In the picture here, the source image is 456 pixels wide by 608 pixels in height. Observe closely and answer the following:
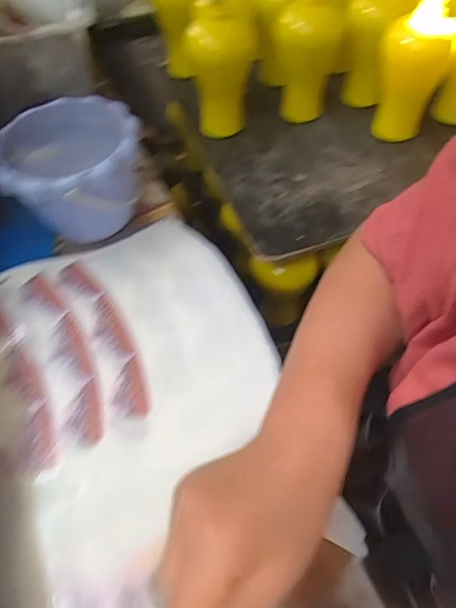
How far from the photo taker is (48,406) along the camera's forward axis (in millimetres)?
417

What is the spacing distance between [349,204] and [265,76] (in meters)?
0.374

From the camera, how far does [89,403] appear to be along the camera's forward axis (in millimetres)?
417

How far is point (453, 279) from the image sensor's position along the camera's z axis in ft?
0.773

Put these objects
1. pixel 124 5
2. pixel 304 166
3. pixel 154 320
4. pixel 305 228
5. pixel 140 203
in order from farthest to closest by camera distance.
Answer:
pixel 124 5 → pixel 304 166 → pixel 305 228 → pixel 140 203 → pixel 154 320

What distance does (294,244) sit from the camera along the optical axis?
24.37 inches

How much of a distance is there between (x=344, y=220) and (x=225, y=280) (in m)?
0.253

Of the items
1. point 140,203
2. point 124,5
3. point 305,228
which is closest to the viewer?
point 140,203

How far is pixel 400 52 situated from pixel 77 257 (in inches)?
21.83

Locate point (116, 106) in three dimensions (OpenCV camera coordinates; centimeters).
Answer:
(-12.7, -22.4, 50.2)

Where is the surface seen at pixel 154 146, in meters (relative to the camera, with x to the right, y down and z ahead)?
(-0.201, -0.429, 1.200)

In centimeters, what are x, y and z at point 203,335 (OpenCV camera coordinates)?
(-2.6, 3.3, 45.8)

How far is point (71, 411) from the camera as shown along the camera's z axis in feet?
1.359

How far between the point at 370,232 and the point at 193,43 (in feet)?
1.543

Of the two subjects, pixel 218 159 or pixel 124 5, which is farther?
pixel 124 5

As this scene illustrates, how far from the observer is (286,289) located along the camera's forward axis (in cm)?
69.8

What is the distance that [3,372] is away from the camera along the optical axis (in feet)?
1.429

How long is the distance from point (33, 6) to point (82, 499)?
634 mm

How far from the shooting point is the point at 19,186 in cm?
43.8

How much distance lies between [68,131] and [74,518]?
0.416 m

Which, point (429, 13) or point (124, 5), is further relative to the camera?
point (124, 5)

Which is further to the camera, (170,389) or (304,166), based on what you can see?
(304,166)

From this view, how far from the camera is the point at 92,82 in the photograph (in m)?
0.704
